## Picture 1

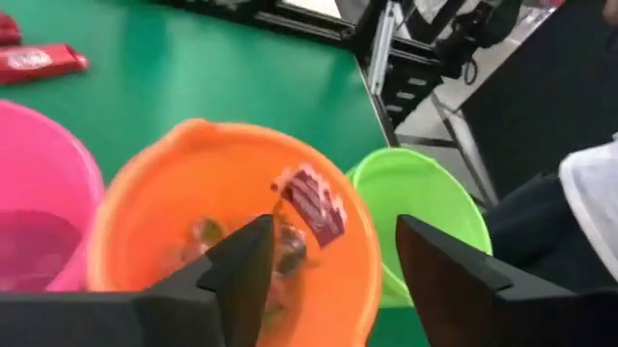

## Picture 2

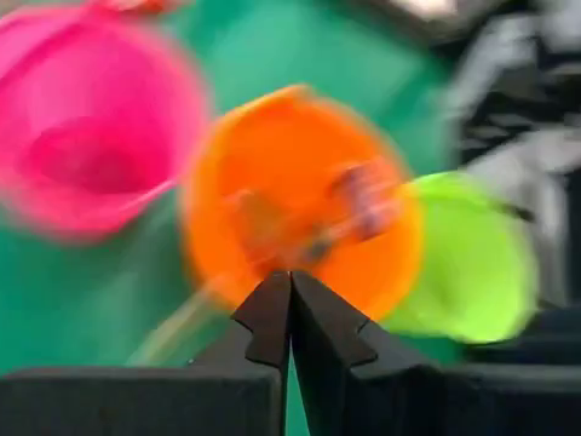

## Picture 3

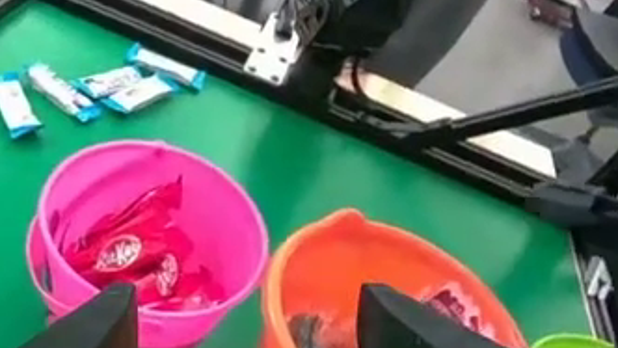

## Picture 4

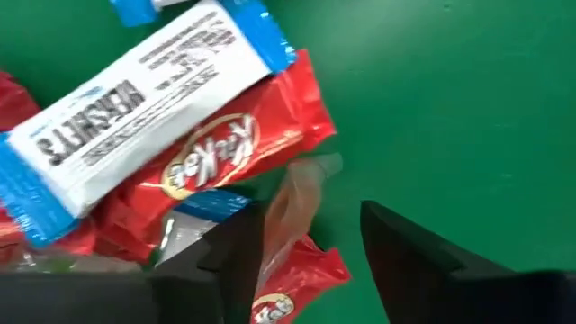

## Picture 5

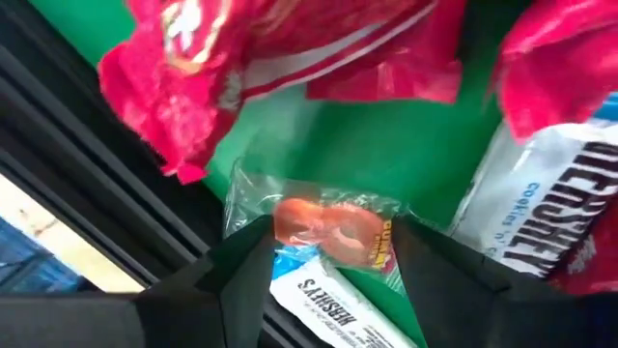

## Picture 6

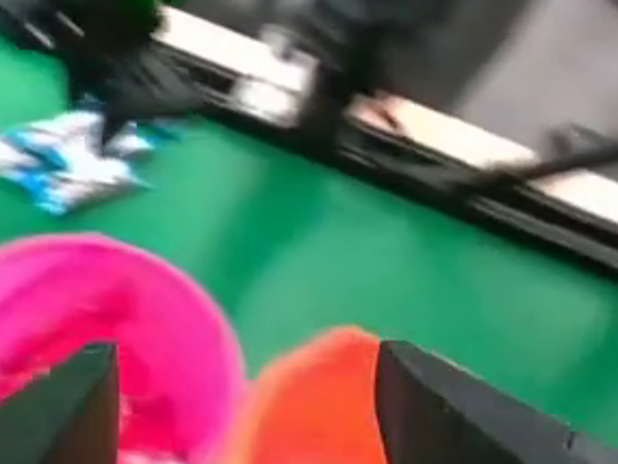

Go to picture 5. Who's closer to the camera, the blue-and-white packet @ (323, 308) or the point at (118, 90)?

point at (118, 90)

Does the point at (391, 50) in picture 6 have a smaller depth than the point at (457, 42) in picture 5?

No.

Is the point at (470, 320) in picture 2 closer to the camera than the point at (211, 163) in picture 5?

No.

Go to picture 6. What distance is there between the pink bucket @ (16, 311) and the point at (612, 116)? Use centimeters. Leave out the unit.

312.6

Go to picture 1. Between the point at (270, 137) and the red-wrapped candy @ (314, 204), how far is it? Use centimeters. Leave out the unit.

6.5

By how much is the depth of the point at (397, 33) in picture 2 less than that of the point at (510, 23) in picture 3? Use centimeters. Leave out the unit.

354.9

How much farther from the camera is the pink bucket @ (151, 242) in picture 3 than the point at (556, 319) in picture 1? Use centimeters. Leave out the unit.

35.2

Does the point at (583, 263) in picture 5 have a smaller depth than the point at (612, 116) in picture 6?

Yes.

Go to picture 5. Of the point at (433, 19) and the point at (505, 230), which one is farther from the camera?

point at (505, 230)

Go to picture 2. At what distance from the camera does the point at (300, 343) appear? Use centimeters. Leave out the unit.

8.7

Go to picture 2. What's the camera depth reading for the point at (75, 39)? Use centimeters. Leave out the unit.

26.8

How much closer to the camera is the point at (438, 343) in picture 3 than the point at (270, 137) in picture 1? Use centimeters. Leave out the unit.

14.6

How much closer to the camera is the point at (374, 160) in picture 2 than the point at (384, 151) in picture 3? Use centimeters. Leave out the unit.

44.2

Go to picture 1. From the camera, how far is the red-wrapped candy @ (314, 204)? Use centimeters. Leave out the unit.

25.4

